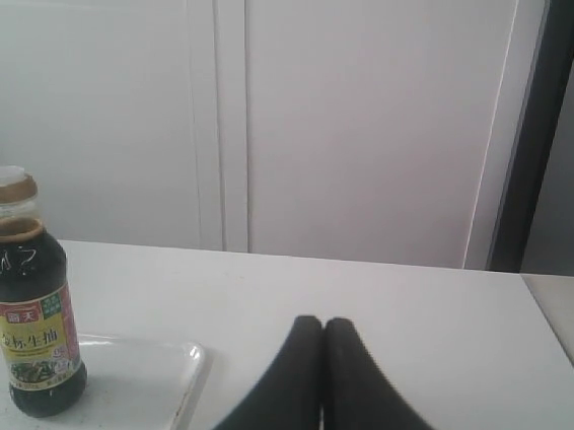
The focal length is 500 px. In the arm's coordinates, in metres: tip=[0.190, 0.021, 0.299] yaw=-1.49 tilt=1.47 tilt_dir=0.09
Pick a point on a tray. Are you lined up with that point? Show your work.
Tray: pixel (152, 406)
Where the gripper would land if lowered straight down: below the image
Gap right in the image ≈ -0.169 m
Gap up in the image ≈ 0.272 m
Image right, in the arm's axes = (cos(yaw), sin(yaw)) = (cos(-1.49), sin(-1.49)) = (0.081, -0.997)
Image up, in the arm's axes = (-sin(yaw), cos(yaw)) = (0.997, 0.081)
Move = gap right × image right + gap up × image up = -0.169 × (0.081, -0.997) + 0.272 × (0.997, 0.081) = (0.257, 0.191) m
New position = tip + move = (0.190, 0.021) + (0.257, 0.191) = (0.447, 0.212) m
Length of the move = √(0.257² + 0.191²) = 0.320 m
Lined up (within 0.02 m)? 0.320 ≥ 0.02, so no
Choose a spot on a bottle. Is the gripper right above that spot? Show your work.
Bottle: pixel (37, 325)
Where the gripper would land if lowered straight down: below the image
Gap right in the image ≈ -0.246 m
Gap up in the image ≈ 0.258 m
Image right, in the arm's axes = (cos(yaw), sin(yaw)) = (cos(-1.49), sin(-1.49)) = (0.081, -0.997)
Image up, in the arm's axes = (-sin(yaw), cos(yaw)) = (0.997, 0.081)
Move = gap right × image right + gap up × image up = -0.246 × (0.081, -0.997) + 0.258 × (0.997, 0.081) = (0.237, 0.266) m
New position = tip + move = (0.190, 0.021) + (0.237, 0.266) = (0.427, 0.287) m
Length of the move = √(0.237² + 0.266²) = 0.356 m
Lined up (within 0.02 m)? 0.356 ≥ 0.02, so no
